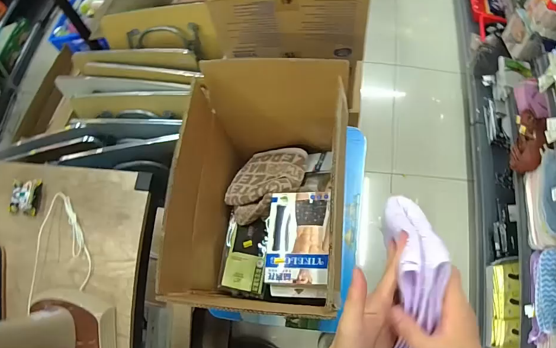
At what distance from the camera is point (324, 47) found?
97.2 cm

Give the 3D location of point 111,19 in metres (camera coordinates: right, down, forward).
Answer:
(-0.738, -0.633, 1.321)

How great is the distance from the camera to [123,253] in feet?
2.314

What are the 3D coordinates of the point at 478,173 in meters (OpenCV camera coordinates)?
(0.827, -0.011, 1.360)

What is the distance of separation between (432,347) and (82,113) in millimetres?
1466

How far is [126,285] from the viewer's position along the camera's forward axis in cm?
68.0

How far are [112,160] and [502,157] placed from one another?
149.3cm

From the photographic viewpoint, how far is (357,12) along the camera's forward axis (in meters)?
0.829

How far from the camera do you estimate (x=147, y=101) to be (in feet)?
3.849

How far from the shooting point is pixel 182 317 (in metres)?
0.964

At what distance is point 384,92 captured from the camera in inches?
65.99

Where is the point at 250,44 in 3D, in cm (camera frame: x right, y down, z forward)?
(-9.4, -36.9, 101.0)

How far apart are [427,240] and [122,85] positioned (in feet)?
3.987

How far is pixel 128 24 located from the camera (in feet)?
4.307

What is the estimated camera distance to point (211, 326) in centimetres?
128.5
